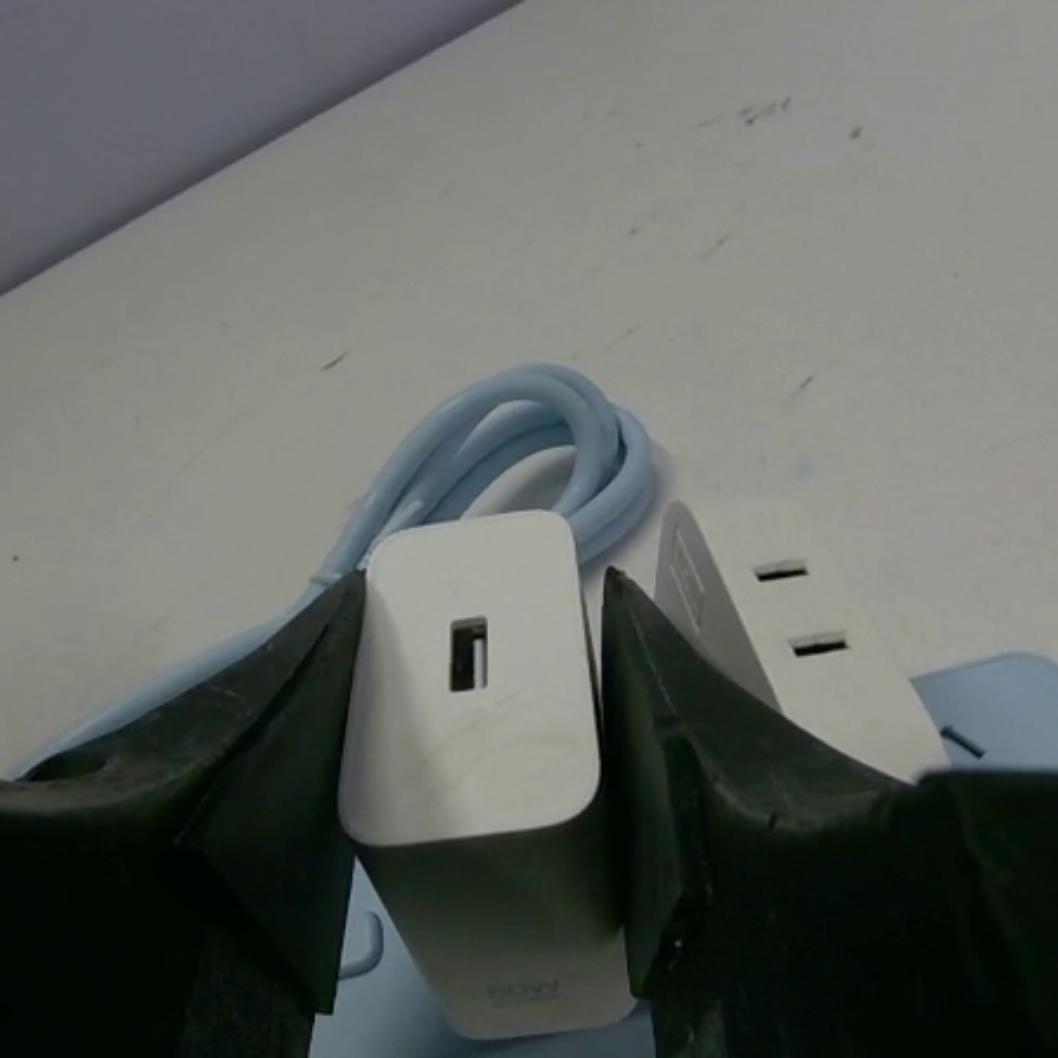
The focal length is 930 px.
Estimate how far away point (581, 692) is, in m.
0.121
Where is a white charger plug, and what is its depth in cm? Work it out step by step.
Pixel: (469, 798)
Edges: (339, 793), (600, 765)
Size in the image = sqrt((600 - 339)^2 + (793 - 765)^2) = 262 px
Real size: about 3.1 cm
Depth = focal length * real size / size in the image = 930 * 3.1 / 262 = 11.0 cm
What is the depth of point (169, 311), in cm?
47.5
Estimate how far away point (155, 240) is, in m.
0.547
